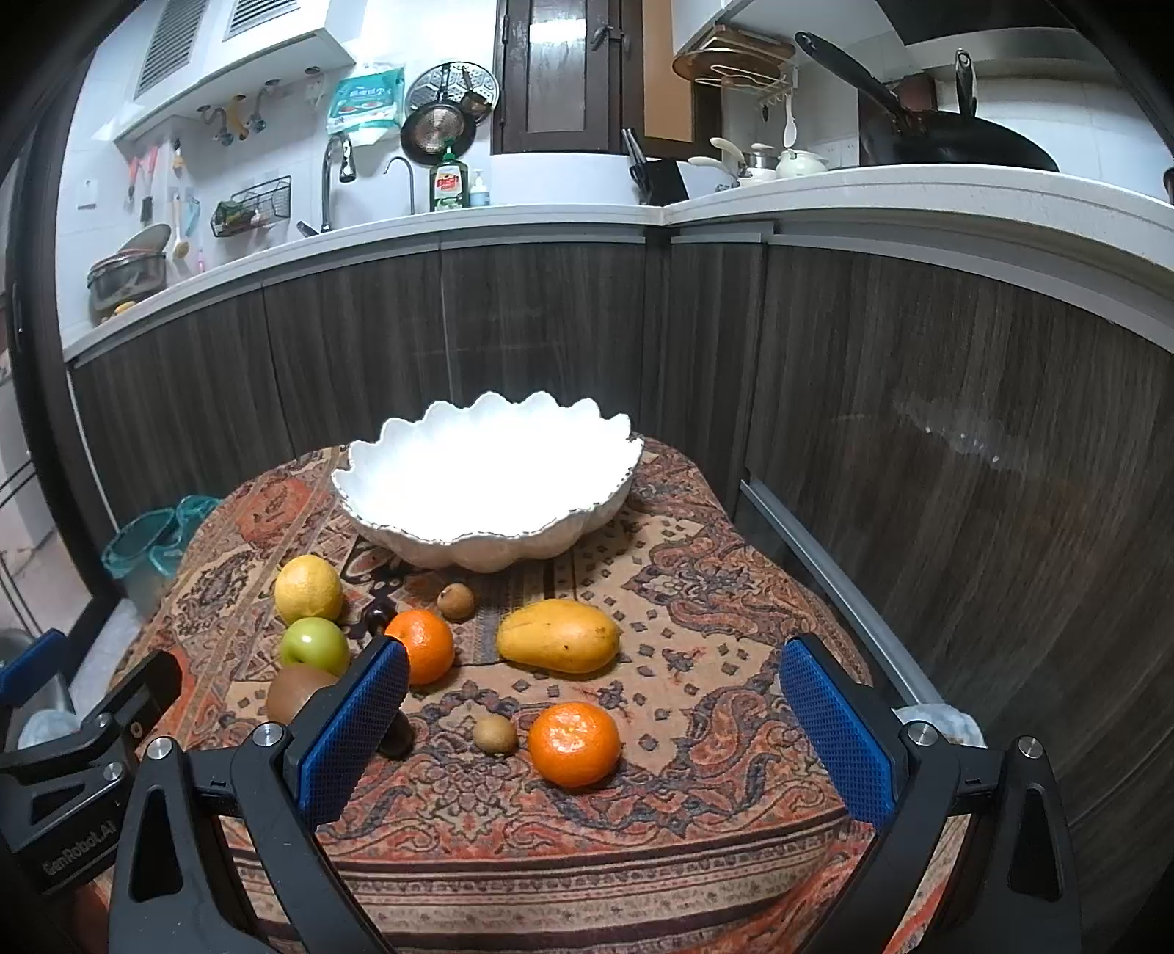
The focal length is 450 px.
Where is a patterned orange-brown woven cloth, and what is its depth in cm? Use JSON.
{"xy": [719, 839], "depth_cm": 16.8}
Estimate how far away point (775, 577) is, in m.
0.34
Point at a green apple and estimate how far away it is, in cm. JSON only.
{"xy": [315, 643], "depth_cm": 22.8}
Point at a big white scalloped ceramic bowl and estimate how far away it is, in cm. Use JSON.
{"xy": [486, 485], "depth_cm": 46.0}
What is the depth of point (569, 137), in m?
1.07
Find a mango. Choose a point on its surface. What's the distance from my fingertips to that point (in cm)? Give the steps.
Where the fingertips would meet: pixel (597, 629), depth ≈ 12.9 cm
Mango: pixel (548, 634), depth ≈ 25.7 cm
Forward = object depth - fingertip depth = 25.7 - 12.9 = 12.8 cm
Right of the fingertips ≈ -2.8 cm
Down from the fingertips ≈ 3.9 cm
Straight-line distance = √(forward² + right² + down²) = √(12.8² + (-2.8)² + 3.9²) = 13.7 cm
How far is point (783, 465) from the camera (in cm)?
51.5
